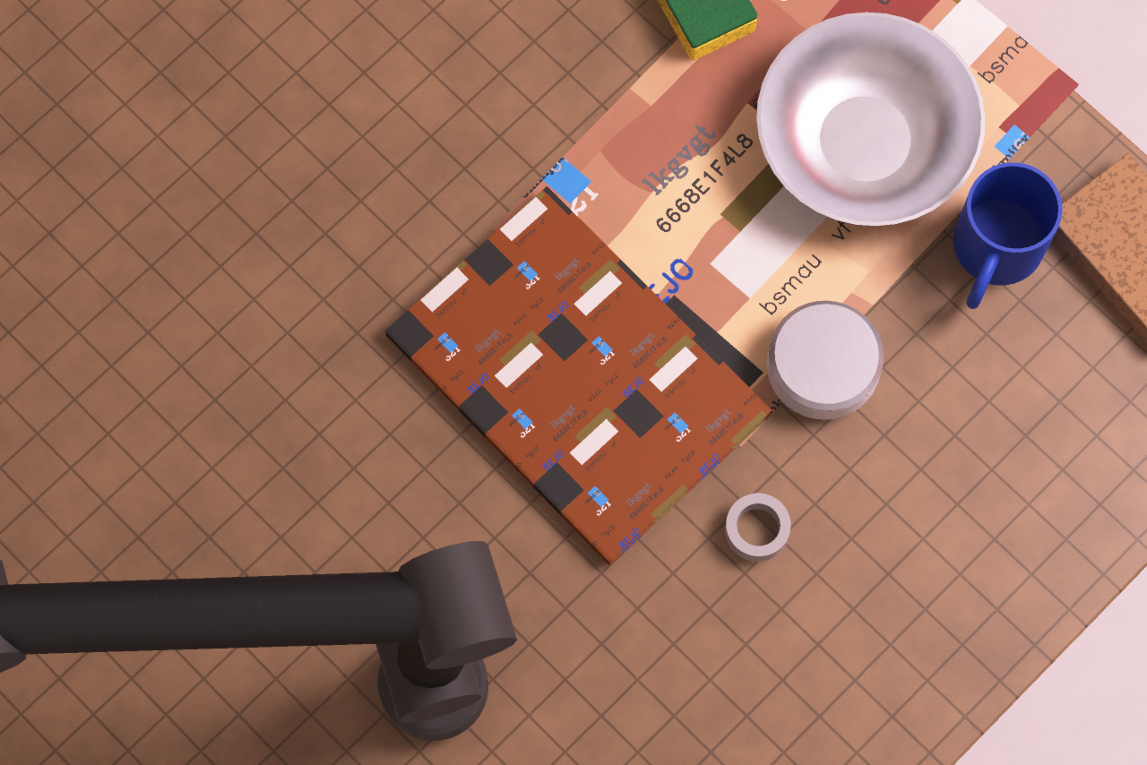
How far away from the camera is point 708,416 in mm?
2039

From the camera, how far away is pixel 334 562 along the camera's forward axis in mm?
2026

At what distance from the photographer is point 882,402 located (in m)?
2.057

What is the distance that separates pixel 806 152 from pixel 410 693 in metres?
0.536

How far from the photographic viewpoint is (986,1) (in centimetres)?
303.6

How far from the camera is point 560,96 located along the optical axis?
2126 millimetres

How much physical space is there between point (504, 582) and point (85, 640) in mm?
372

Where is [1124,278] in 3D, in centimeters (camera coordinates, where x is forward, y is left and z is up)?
(205.7, -41.3, 7.8)

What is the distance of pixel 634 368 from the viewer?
2.049 metres

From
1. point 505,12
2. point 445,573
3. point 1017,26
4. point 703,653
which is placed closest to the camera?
point 445,573

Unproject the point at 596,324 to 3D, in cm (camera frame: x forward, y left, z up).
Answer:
(205.9, -1.7, 4.3)

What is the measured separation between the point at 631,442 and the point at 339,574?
35.0 cm

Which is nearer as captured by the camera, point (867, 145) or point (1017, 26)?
point (867, 145)

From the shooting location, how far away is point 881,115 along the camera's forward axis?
211.4 centimetres

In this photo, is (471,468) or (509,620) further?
(471,468)

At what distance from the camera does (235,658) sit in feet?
6.585

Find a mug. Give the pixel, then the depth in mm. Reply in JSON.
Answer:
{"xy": [1006, 226], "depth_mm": 2090}

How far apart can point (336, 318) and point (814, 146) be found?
0.389 metres
